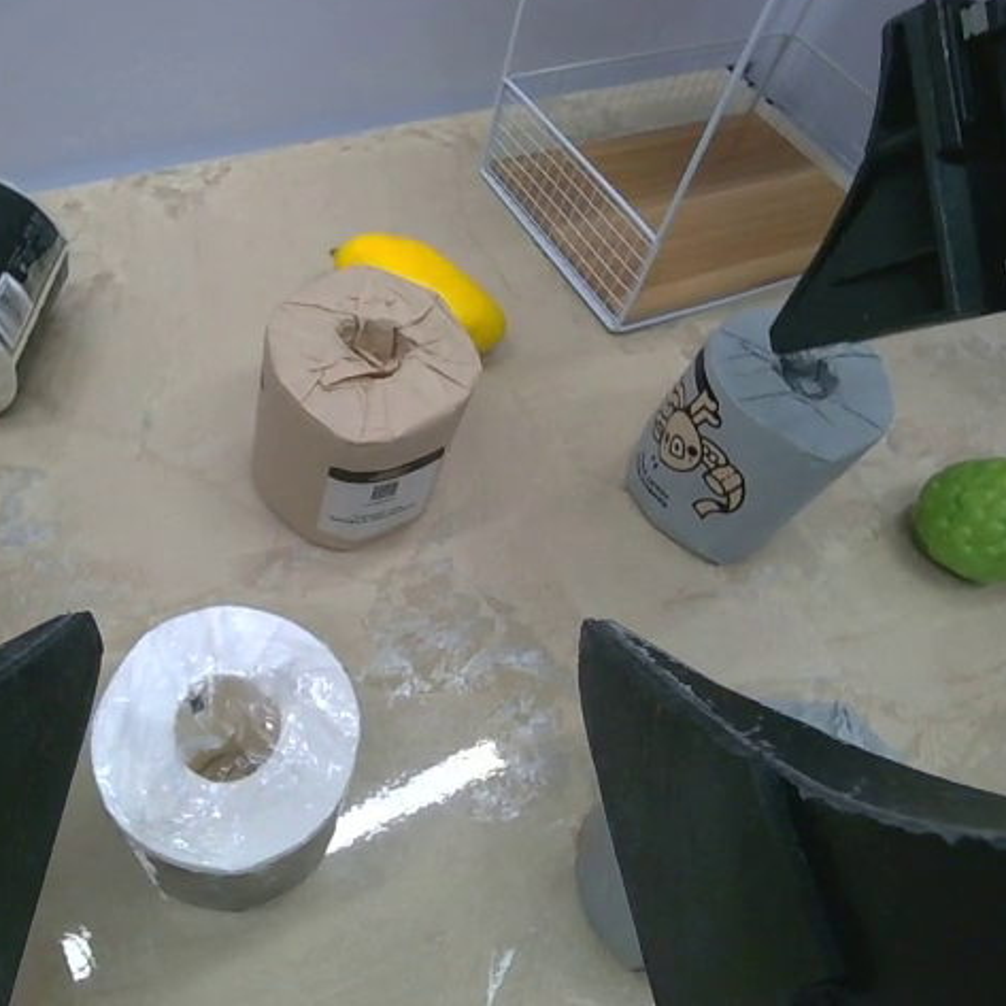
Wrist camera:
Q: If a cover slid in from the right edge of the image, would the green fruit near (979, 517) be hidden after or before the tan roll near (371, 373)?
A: Before
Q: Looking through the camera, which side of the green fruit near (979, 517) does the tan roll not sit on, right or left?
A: Right
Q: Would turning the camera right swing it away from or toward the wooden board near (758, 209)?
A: Toward
